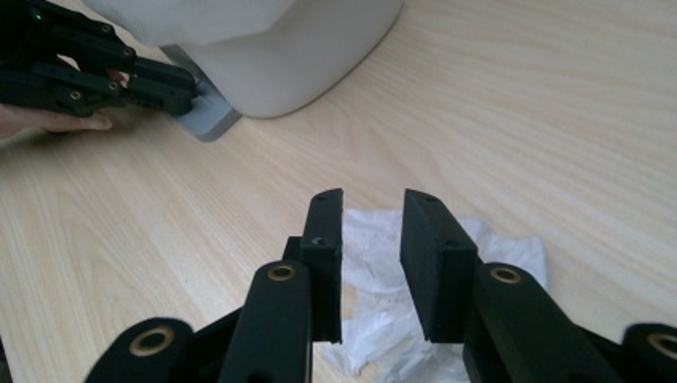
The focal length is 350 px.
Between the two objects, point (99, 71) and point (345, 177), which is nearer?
point (345, 177)

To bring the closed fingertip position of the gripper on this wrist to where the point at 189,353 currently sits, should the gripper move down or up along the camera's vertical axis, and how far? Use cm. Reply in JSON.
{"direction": "down", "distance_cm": 1.7}

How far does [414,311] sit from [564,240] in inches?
3.18

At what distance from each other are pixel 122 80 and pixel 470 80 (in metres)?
0.263

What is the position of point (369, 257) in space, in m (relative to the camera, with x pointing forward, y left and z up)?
(0.185, -0.017, -0.035)

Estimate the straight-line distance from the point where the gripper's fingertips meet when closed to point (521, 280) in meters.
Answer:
0.054

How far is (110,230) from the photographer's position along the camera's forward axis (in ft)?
0.782

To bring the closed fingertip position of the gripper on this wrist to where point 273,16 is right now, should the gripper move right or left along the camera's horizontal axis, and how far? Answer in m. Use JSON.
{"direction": "left", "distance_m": 0.041}

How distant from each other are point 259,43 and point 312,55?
0.124 ft

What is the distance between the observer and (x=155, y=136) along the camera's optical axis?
0.275 m

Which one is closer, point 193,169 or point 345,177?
point 345,177

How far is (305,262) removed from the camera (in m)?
0.074

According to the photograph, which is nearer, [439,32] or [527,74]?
[527,74]

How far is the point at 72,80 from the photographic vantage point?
0.220 m

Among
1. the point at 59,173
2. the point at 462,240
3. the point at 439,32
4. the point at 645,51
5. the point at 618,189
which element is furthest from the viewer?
the point at 59,173

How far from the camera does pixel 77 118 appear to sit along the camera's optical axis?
0.802ft

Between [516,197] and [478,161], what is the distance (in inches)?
1.13

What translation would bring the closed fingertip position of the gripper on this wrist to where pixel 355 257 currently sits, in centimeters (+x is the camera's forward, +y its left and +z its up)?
(7.5, -0.1, -2.7)

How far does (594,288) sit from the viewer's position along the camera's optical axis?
0.507 feet

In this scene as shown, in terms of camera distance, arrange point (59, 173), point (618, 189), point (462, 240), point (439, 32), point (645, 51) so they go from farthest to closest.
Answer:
point (59, 173) > point (439, 32) > point (645, 51) > point (618, 189) > point (462, 240)

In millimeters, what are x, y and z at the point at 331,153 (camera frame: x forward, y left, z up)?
(225, 4, 25)

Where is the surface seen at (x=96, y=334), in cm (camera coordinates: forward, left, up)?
(20.2, 14.2, -8.3)

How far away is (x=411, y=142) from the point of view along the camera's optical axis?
21.5 centimetres

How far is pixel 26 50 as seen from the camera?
21.3 centimetres

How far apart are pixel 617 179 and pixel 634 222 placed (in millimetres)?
24

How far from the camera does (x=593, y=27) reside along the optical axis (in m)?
0.224

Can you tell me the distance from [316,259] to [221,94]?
0.734ft
